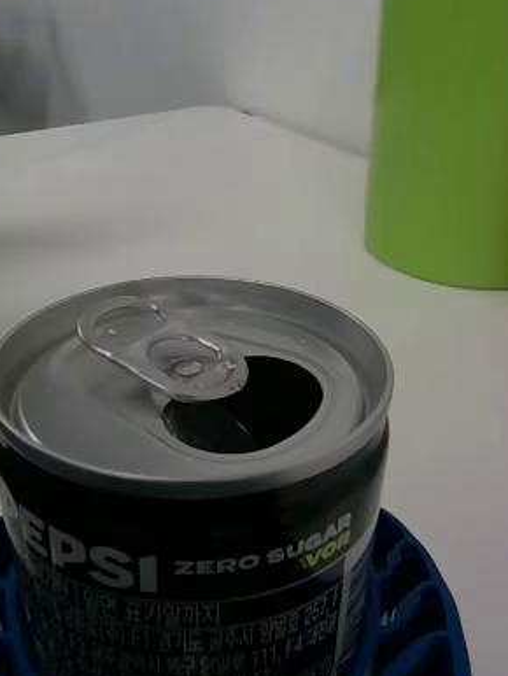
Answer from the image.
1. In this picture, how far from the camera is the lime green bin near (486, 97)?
About 415 mm.
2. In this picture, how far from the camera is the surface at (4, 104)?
About 1994 mm.
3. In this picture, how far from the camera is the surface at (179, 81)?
About 1043 mm.
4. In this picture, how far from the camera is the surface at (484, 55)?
About 402 mm.
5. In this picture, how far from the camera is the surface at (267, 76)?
About 848 mm.
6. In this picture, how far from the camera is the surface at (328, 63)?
About 747 mm.
